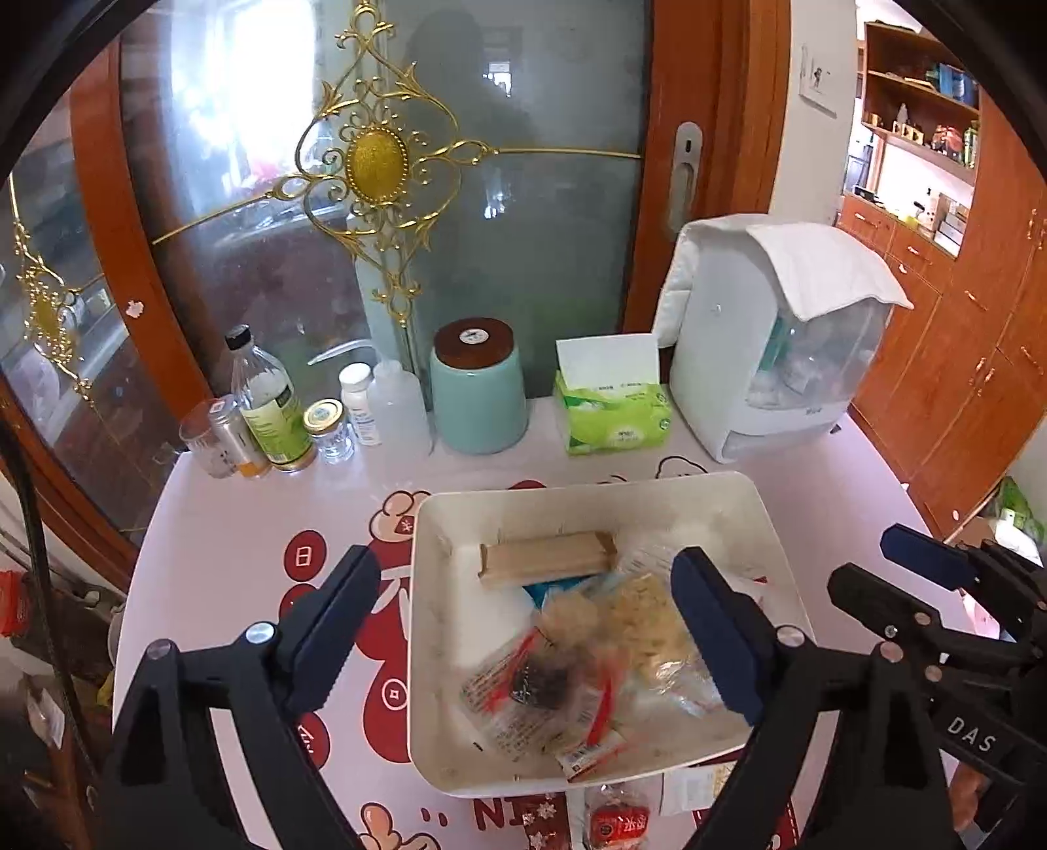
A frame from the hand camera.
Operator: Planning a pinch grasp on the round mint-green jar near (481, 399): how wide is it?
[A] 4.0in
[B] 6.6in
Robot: A
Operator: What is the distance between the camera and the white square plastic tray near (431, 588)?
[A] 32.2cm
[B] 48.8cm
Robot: A
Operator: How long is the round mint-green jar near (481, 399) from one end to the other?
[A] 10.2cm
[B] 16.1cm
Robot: B
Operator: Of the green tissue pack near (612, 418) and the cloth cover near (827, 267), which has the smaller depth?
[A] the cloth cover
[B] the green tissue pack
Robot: A
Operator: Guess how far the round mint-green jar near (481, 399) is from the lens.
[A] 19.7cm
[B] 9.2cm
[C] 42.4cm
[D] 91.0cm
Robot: C
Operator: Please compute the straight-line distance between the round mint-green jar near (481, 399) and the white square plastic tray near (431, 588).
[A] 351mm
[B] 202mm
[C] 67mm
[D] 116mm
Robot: B
